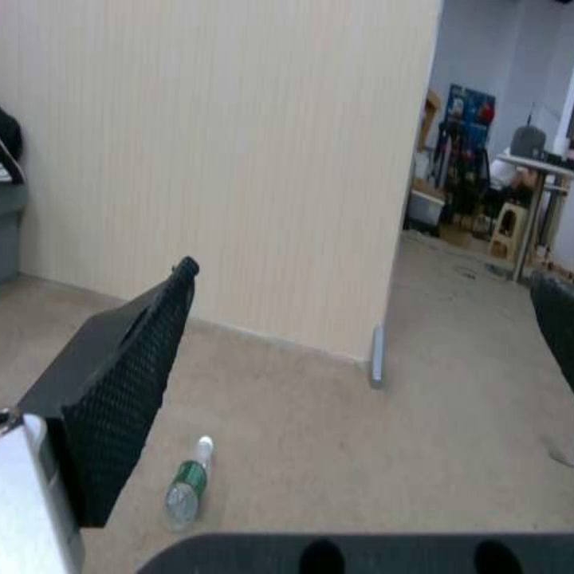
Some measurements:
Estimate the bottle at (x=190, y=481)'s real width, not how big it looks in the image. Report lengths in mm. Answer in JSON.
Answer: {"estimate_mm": 57}
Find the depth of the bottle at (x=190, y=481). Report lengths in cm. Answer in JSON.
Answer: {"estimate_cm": 68.2}
